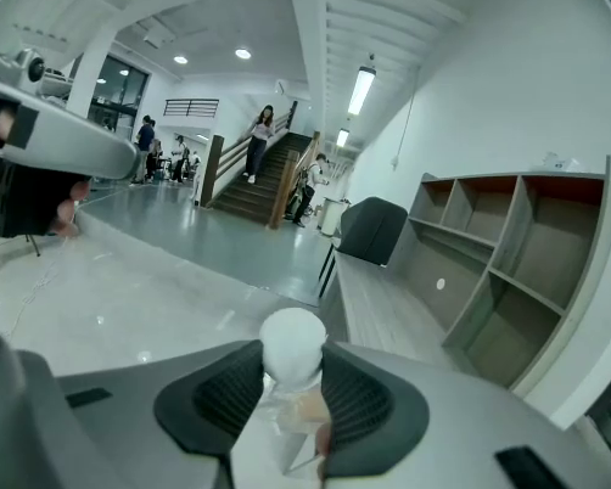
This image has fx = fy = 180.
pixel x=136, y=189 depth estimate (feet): 9.2
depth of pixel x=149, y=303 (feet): 3.3
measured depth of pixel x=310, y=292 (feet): 4.7
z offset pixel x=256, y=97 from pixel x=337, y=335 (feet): 7.6
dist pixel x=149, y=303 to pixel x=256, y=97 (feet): 14.6
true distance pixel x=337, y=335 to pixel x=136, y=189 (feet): 14.2
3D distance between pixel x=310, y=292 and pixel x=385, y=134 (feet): 8.3
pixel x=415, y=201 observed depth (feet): 3.1
